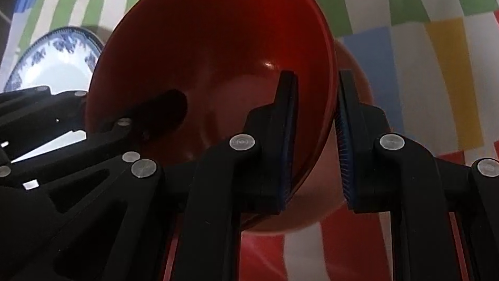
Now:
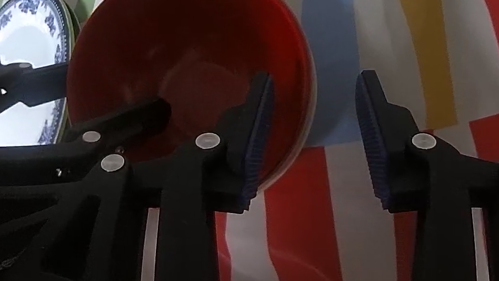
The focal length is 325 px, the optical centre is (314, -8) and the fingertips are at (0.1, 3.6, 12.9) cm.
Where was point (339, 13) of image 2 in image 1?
[378, 53]
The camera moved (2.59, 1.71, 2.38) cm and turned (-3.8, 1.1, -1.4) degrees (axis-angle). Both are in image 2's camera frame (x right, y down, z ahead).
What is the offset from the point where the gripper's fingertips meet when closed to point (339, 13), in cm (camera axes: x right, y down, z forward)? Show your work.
Match in image 1: (378, 53)
Lens distortion: small
With the camera's turn undone = (378, 53) rotated by (3.8, -1.1, 1.4) degrees = (370, 32)
Disparity in x = 370 − 339 = 31 px
Pixels from centre = 370 − 314 = 56 px
Depth = (focal length × move right − pixels from centre × move ahead) ÷ disparity = (325 × 2.59 − 56 × 2.38) ÷ 31 = (841.75 − 133.28) ÷ 31 = 708.47 ÷ 31 = 22.9 cm
Right of the camera = (x − centre x) × depth ÷ focal length = (339 − 314) × 22.9 ÷ 325 = 1.8 cm
Down from the camera = (y − centre y) × depth ÷ focal length = (13 − (-8)) × 22.9 ÷ 325 = 1.5 cm
From the fingertips = (right, down, depth) − fingertips = (1.8, 1.5, 22.9) − (0.1, 3.6, 12.9) = (1.7, -2.1, 10.0) cm
Between the fingers? no
